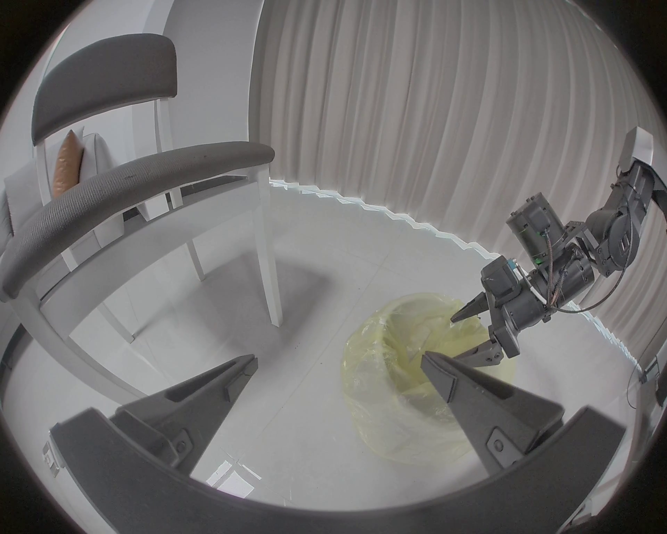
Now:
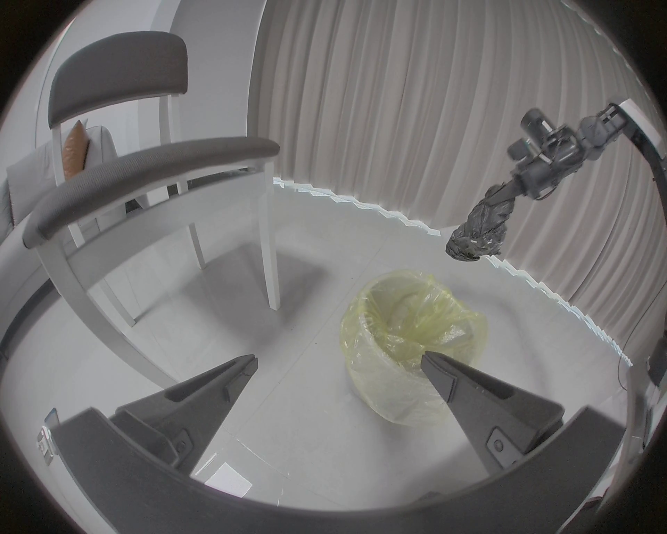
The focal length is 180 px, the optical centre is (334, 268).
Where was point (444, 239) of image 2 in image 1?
[454, 242]
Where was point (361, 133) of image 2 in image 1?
[366, 133]
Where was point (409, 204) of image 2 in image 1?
[416, 206]
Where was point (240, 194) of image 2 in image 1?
[230, 209]
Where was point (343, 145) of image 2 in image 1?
[347, 145]
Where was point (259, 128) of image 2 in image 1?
[260, 130]
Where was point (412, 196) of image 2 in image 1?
[419, 198]
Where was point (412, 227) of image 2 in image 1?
[420, 230]
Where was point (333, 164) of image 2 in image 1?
[337, 166]
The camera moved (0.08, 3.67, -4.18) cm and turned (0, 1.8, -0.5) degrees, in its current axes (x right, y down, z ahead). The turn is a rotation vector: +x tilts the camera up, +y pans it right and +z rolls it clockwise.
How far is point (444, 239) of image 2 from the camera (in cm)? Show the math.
Match in image 1: (454, 242)
Lens distortion: too large to triangulate
Depth ≈ 120.9 cm
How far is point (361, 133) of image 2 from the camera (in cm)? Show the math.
Match in image 1: (366, 133)
Lens distortion: too large to triangulate
Depth ≈ 117.7 cm
